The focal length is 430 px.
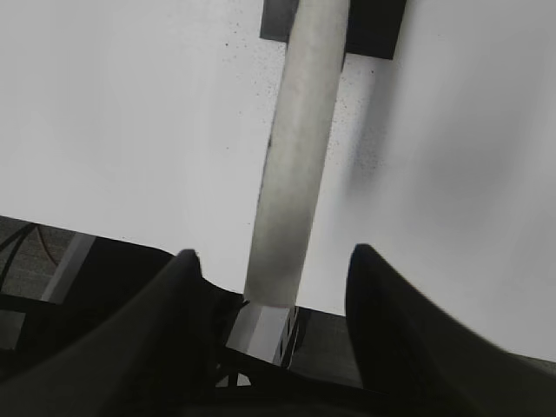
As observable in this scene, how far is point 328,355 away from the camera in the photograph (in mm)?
1266

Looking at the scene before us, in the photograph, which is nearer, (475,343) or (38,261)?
(475,343)

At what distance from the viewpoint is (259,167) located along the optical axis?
28.7 centimetres

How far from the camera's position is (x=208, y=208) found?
0.304 meters

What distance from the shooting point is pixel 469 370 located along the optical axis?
0.066 metres

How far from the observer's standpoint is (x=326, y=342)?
125.0 centimetres

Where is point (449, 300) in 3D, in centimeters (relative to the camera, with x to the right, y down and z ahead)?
(12.0, 7.6, 30.3)

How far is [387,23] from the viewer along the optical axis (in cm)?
24.2

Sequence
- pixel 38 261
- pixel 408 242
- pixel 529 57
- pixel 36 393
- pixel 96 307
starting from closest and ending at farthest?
pixel 36 393, pixel 529 57, pixel 408 242, pixel 96 307, pixel 38 261

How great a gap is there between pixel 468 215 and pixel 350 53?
0.129 m

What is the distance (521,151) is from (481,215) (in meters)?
0.046

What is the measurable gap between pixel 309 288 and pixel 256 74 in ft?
0.520

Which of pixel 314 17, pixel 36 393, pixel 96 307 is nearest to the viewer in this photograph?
pixel 36 393

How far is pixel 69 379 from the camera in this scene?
65 mm

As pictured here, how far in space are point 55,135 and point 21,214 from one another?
0.246 feet

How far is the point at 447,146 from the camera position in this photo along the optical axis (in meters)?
0.264

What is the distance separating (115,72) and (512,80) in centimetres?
24.2

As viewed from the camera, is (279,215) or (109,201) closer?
(279,215)

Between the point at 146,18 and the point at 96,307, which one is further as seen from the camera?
the point at 96,307

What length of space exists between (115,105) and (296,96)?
0.201 metres

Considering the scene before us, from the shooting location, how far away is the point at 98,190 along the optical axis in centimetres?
31.1

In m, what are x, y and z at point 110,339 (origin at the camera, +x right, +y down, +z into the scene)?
(-0.030, 0.026, 0.075)

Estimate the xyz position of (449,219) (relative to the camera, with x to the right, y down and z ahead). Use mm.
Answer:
(111, 18, 281)
